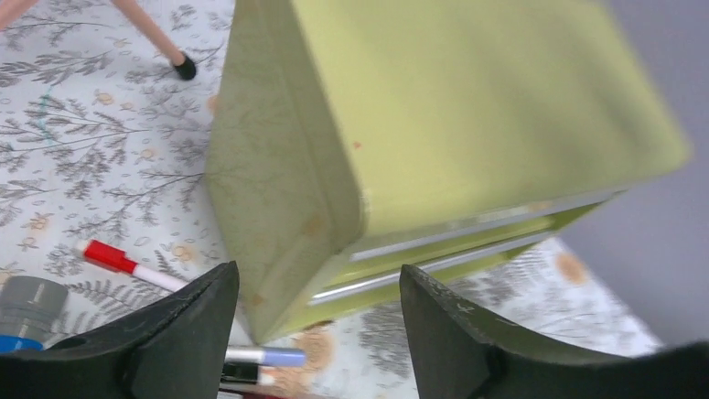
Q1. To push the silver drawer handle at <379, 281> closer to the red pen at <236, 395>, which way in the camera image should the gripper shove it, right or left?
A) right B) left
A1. B

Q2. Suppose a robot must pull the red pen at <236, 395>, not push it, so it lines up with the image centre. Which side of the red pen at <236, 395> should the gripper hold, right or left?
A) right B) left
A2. A

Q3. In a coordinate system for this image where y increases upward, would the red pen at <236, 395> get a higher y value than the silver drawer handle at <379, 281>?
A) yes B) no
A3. B

